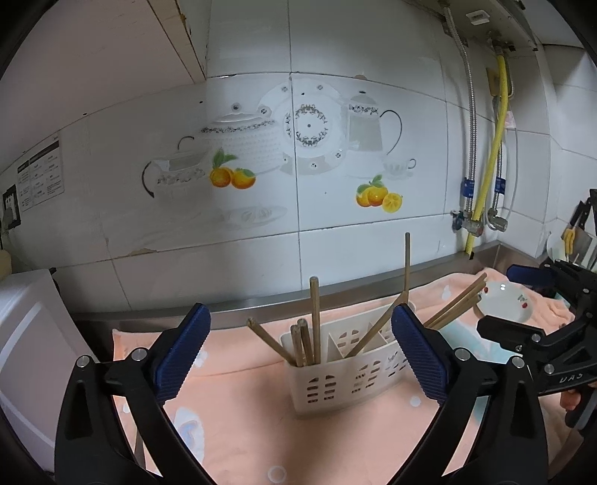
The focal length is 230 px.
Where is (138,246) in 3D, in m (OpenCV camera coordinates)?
(-0.257, 0.008, 0.301)

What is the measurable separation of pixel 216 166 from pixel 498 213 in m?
0.75

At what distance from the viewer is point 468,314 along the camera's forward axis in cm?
42.8

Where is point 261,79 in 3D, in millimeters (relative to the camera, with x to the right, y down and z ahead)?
(-56, -231, 266)

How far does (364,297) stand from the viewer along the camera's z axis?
413 millimetres

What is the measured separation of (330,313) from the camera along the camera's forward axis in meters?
0.40

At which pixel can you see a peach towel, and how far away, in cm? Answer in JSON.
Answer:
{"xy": [242, 410], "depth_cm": 27.8}

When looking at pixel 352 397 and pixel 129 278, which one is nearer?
pixel 352 397

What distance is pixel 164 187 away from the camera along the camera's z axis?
11.19 inches

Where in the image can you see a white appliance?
[30, 336]

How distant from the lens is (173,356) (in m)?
0.07

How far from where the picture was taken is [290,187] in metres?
0.34

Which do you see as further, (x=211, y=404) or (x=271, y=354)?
(x=271, y=354)

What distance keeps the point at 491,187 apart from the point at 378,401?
55.2 cm

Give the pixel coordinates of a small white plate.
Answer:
(499,306)

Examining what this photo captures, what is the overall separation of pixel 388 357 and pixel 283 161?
30.5 centimetres

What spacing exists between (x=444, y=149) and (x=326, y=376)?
0.46 m

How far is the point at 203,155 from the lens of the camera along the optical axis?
286 mm

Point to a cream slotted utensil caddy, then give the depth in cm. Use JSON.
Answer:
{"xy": [335, 381], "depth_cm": 23.7}

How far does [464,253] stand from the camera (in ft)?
1.61
